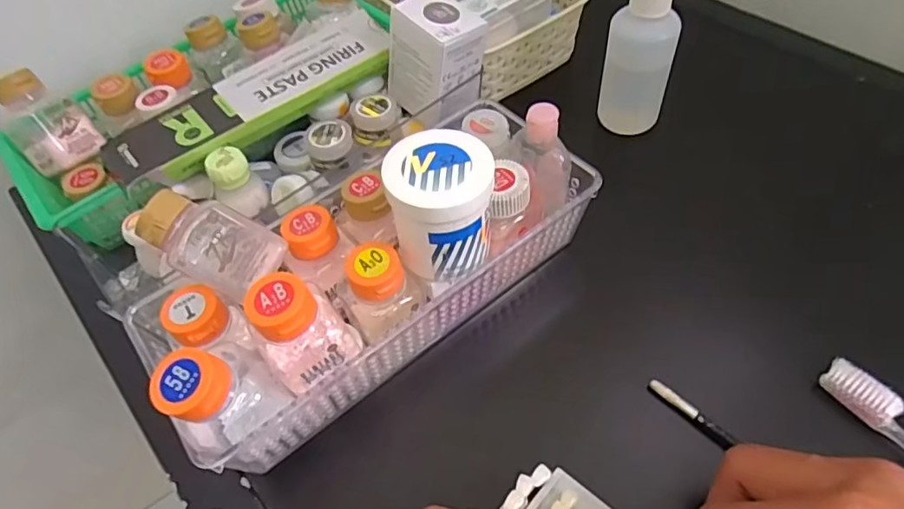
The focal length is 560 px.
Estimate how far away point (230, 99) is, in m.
0.378
